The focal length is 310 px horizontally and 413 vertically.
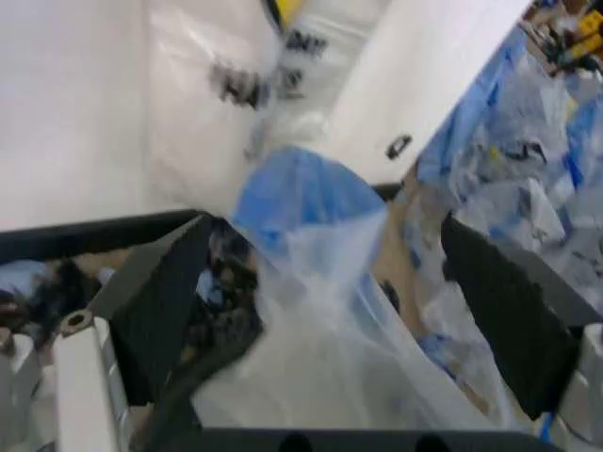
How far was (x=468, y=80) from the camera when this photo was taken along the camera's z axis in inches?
24.24

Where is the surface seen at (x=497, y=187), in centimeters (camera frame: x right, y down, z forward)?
(43.1, -6.7, 66.9)

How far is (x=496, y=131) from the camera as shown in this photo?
2.789 feet

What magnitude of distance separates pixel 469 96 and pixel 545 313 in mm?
926

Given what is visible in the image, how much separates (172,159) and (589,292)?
31.99 inches

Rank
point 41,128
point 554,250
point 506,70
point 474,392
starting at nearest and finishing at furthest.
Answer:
point 41,128 → point 474,392 → point 554,250 → point 506,70

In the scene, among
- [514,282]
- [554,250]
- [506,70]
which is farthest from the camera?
[506,70]

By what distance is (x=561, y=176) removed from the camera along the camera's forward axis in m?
0.748

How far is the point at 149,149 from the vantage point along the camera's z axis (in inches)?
11.17

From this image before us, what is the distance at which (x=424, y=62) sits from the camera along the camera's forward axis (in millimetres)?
507

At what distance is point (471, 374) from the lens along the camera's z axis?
614 millimetres

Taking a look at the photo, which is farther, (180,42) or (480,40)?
(480,40)

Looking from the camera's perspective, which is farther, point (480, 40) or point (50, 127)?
point (480, 40)

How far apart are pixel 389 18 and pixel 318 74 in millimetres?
119

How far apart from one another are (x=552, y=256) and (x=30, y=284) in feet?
3.227

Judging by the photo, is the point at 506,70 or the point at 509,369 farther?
the point at 506,70

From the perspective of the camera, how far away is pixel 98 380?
0.062 m

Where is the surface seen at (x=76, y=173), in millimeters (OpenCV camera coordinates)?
(-260, -48, 350)

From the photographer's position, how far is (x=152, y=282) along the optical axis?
0.086 m

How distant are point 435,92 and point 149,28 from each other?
519 millimetres

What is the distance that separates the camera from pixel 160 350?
89 millimetres

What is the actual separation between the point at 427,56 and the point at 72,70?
1.592ft

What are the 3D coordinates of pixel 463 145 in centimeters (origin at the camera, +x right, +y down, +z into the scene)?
(47.6, -18.3, 89.5)
